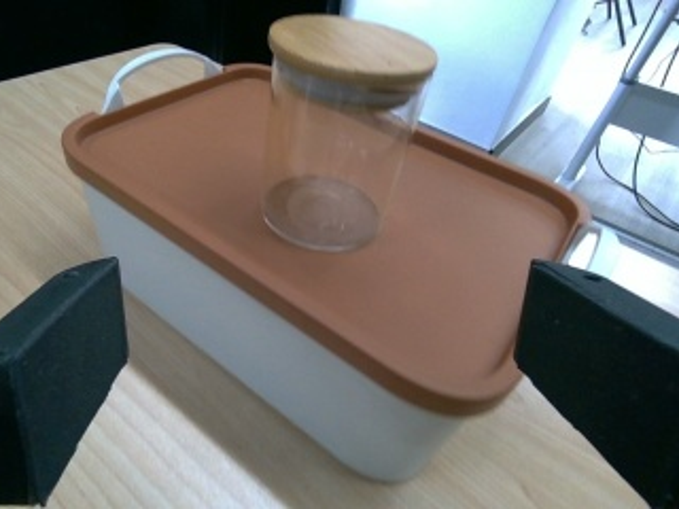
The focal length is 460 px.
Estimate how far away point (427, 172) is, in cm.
27.5
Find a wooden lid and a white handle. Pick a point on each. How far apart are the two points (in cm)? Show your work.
Wooden lid: at (353, 51), depth ~ 17.1 cm
White handle: at (155, 56), depth ~ 28.9 cm
Difference in the image plane ~ 11.6 cm
Depth difference = 28.9 - 17.1 = 11.8 cm
Total distance = sqrt(difference in the image plane**2 + depth difference**2) = sqrt(11.6**2 + 11.8**2) = 16.5 cm
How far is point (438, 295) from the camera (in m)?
0.197
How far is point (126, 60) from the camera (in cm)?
57.7
